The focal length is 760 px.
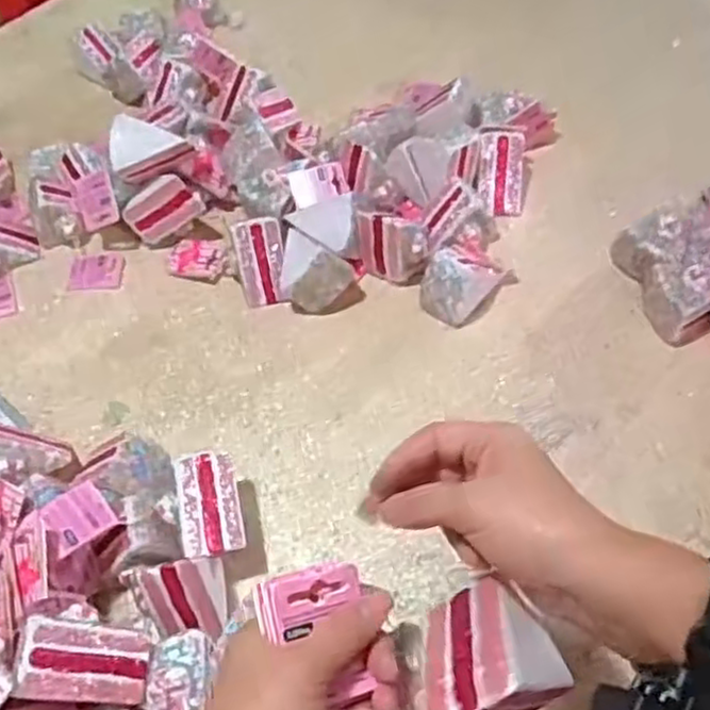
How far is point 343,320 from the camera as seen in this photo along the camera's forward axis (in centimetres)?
79.1

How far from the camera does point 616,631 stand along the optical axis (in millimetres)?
321

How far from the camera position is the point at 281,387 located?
2.451ft

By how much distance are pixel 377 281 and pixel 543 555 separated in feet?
1.67

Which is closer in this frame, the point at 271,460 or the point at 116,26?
the point at 271,460

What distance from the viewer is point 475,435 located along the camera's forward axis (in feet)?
1.25

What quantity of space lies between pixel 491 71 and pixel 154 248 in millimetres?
486

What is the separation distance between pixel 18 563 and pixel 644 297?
2.038 feet

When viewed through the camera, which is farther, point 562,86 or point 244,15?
point 244,15

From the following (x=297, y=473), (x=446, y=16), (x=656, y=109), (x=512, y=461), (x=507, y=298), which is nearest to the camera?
(x=512, y=461)

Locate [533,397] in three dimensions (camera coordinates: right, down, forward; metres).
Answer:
(0.170, 0.040, 0.715)

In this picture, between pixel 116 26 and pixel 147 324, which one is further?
pixel 116 26

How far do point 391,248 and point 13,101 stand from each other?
605 mm

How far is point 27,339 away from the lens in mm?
801

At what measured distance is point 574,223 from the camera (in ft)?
2.76

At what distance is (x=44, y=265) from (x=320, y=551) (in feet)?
1.52

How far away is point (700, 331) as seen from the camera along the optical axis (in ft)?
2.38

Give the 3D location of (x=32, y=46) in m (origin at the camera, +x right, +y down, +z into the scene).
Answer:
(-0.455, -0.436, 1.076)

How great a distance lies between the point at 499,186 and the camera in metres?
0.84

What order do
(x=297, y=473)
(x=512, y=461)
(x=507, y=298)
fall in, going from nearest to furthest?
(x=512, y=461) < (x=297, y=473) < (x=507, y=298)

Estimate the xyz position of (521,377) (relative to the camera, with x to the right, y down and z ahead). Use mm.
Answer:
(160, 22, 727)

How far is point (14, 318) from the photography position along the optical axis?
815mm

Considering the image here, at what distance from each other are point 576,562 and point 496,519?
39mm
